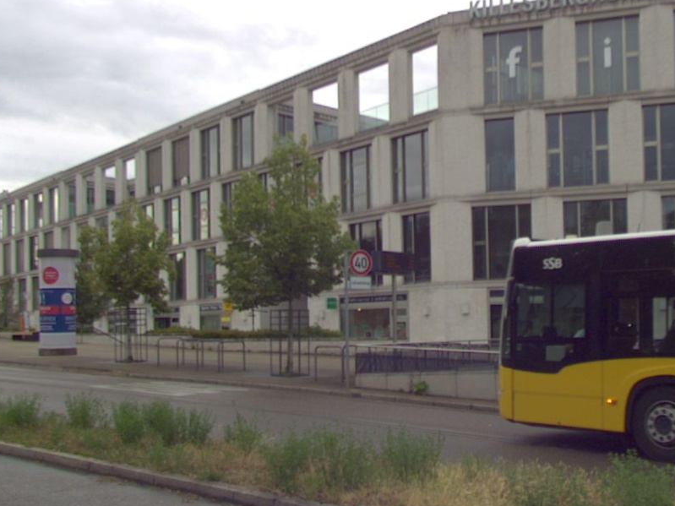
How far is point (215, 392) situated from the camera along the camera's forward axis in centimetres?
1996

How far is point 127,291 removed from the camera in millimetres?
28135

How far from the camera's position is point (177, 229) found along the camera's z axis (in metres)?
61.0

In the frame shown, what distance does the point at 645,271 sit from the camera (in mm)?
10528

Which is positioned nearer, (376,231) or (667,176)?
(667,176)

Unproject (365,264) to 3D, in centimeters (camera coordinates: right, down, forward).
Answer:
(68, 28, 2015)

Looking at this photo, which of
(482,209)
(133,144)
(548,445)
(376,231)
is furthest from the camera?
(133,144)

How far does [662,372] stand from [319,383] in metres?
11.6

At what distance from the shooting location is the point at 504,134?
4218 cm

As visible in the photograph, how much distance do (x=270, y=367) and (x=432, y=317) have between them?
13.7m

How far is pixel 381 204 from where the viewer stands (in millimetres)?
42882

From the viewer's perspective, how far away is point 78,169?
7595 centimetres

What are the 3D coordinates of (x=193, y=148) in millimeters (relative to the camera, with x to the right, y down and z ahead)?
(-9867, -6938, 59007)

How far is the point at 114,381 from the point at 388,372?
29.1 feet

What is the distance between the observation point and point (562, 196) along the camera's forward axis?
37.5 m

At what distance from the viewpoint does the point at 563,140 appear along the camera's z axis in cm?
3798

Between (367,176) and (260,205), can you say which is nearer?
(260,205)

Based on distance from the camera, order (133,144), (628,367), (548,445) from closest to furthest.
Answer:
(628,367) < (548,445) < (133,144)

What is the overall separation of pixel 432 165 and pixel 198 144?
77.1 ft

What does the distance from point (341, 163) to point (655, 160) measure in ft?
55.2

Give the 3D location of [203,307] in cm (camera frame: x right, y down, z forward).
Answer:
(-897, 354, 5719)

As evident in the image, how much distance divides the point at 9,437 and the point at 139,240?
19147 mm
